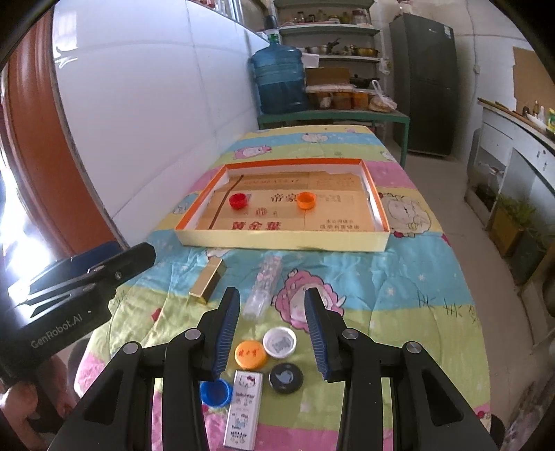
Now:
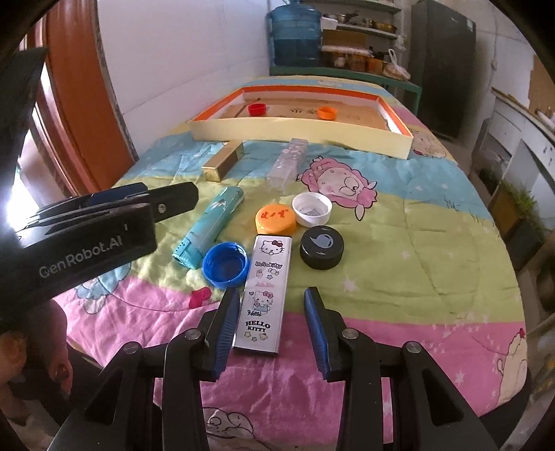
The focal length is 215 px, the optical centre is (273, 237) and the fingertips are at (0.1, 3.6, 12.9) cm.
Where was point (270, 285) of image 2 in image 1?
[246, 409]
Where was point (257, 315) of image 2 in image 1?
[238, 428]
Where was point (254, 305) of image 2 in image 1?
[235, 422]
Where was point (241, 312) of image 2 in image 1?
[228, 425]
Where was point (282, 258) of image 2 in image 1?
[254, 391]
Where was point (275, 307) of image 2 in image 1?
[250, 425]
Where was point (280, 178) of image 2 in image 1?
[254, 314]
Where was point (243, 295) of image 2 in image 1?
[228, 415]
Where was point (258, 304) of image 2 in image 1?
[238, 421]
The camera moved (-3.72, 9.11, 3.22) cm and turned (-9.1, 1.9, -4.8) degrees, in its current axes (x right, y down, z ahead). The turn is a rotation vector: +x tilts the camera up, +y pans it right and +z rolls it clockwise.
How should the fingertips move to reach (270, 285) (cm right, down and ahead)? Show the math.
Same point in image 1: (246, 409)
Lens distortion: too large to triangulate
Depth by eye ≈ 12.3 cm
Right of the camera = (x - centre x) · depth / focal length = (270 - 273) · 12.3 / 215 = -0.2 cm
Down from the camera = (y - centre y) · depth / focal length = (285 - 237) · 12.3 / 215 = 2.7 cm
Offset = (right, down, depth) - fingertips = (-0.2, 2.7, 12.3) - (0.1, 3.6, 12.9) = (-0.3, -0.9, -0.6) cm
If I closed now, would that point be between the fingertips? yes
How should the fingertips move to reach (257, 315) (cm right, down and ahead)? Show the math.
Same point in image 1: (238, 428)
Lens distortion: too large to triangulate
Depth by eye ≈ 11.2 cm
Right of the camera ≈ -0.9 cm
Down from the camera ≈ 4.3 cm
Offset = (right, down, depth) - fingertips = (-0.9, 4.3, 11.2) - (0.1, 3.6, 12.9) = (-1.0, 0.7, -1.7) cm
If I closed now, would that point be between the fingertips? yes
